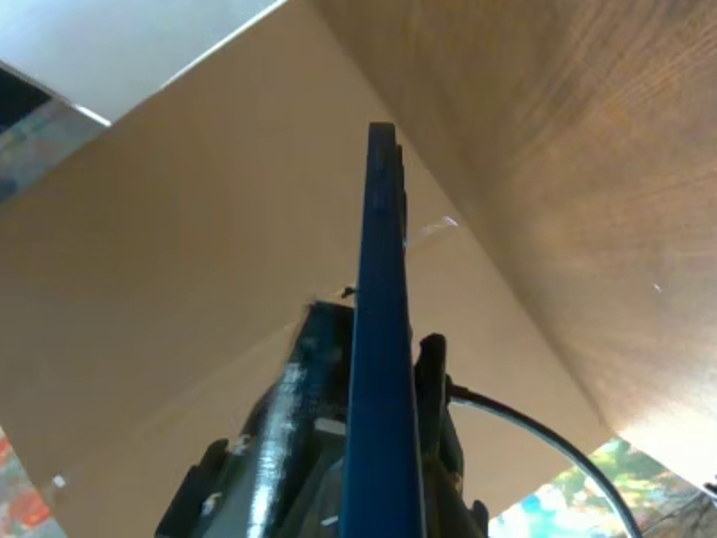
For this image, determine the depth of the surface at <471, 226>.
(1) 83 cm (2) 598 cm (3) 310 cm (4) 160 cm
1
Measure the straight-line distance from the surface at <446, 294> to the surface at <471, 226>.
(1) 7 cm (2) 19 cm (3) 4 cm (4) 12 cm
4
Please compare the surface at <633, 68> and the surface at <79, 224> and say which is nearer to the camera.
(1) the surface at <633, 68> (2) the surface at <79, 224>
1
